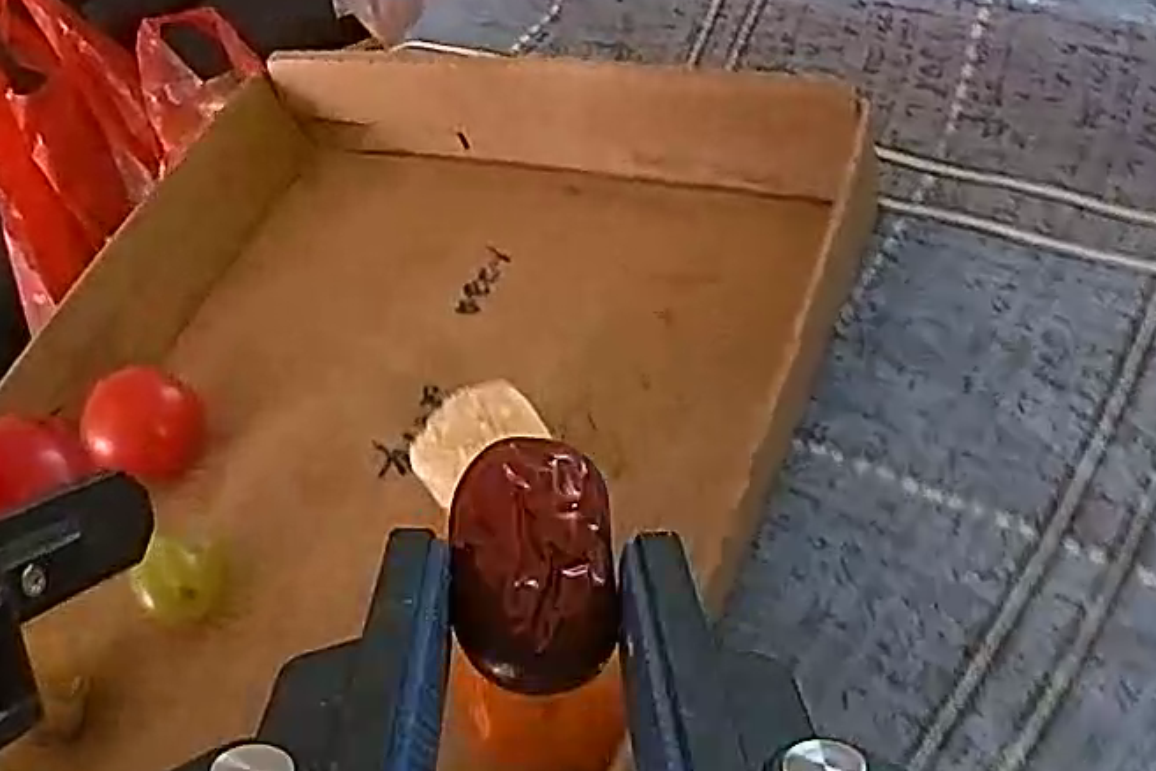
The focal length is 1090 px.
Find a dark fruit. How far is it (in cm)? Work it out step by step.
Pixel: (530, 514)
Opposite edges: (531, 438), (536, 693)
Apparent span = √((536 - 531)² + (693 - 438)²) = 255 px
Physical span ≈ 3.1 cm
Depth = focal length · physical span / apparent span = 1090 · 3.1 / 255 = 13.3 cm
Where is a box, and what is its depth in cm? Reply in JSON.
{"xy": [637, 243], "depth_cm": 28.4}
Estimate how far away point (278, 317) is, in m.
0.318
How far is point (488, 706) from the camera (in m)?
0.185
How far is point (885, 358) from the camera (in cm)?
23.6
